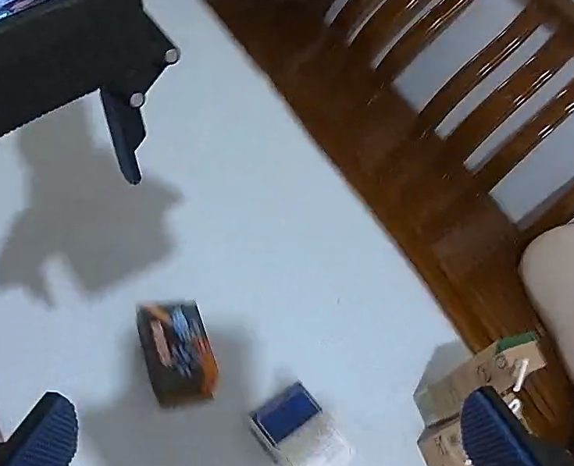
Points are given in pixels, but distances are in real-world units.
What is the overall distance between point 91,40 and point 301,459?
1.138 ft

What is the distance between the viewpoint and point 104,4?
12.2 cm

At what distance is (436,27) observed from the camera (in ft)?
4.456

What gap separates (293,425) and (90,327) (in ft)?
0.630

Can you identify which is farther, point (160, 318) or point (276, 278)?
point (276, 278)

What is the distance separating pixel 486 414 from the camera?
0.320 feet

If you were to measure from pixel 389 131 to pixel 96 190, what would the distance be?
986mm

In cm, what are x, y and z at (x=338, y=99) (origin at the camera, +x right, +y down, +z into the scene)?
(14.6, -37.9, 132.3)

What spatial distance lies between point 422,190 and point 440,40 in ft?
1.850

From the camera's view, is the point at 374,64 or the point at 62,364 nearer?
the point at 62,364

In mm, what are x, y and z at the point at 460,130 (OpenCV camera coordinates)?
(498, -298, 1302)

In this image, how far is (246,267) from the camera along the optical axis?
1.618 feet

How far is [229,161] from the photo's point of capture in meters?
0.583

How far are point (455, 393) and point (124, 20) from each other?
1.375 ft

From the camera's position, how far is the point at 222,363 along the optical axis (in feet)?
1.360

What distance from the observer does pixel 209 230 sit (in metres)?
0.503

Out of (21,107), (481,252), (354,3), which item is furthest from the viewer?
(354,3)

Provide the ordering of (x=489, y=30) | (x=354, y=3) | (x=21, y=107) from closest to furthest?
(x=21, y=107) → (x=489, y=30) → (x=354, y=3)

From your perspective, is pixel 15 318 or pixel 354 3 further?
pixel 354 3

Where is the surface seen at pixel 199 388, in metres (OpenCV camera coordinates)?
(-0.071, 0.126, 0.373)

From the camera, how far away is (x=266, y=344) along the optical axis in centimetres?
44.5

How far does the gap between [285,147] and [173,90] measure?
0.173m

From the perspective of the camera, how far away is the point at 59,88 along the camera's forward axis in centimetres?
12.4
